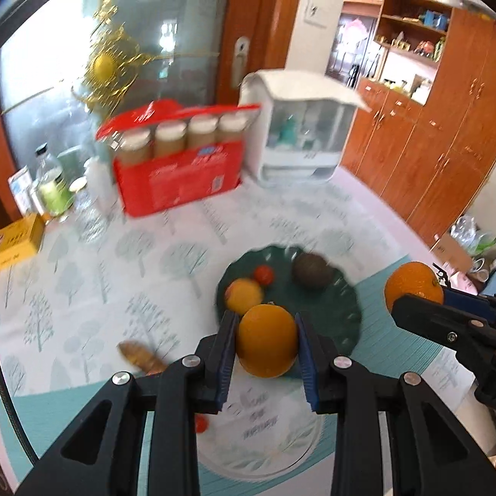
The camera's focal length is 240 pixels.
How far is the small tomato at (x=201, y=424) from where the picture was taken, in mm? 237 mm from the camera.
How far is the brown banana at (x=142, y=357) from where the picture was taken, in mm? 267 mm from the camera.
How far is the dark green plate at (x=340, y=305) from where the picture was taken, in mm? 388 mm from the camera.
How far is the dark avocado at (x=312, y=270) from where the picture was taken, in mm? 379 mm from the camera.
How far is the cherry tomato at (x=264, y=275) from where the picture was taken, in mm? 388 mm from the camera.
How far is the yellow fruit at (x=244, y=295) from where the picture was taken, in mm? 334 mm from the camera.
